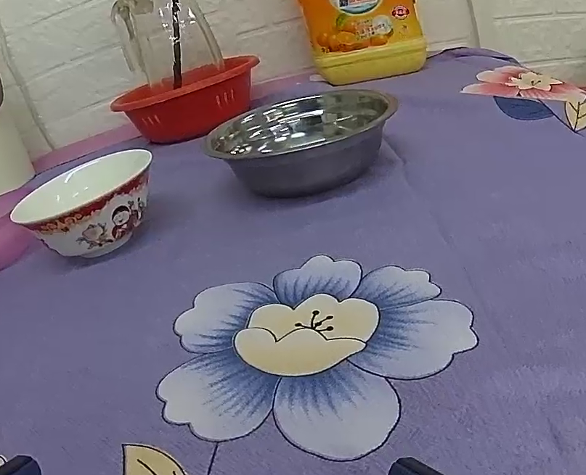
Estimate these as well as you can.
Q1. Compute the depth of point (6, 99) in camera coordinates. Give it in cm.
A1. Roughly 71.7 centimetres.

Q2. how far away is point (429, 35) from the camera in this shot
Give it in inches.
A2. Roughly 29.6 inches.

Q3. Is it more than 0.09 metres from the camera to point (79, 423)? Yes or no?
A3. Yes.

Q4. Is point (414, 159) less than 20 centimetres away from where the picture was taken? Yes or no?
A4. No.

